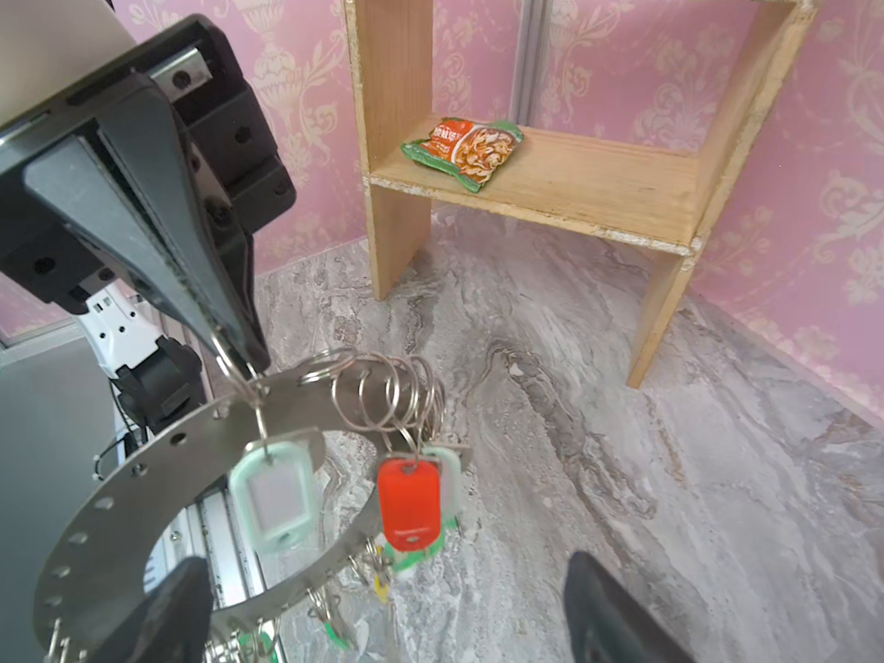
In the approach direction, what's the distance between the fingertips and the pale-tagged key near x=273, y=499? ~0.030 metres
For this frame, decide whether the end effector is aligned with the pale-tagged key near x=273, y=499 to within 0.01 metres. No
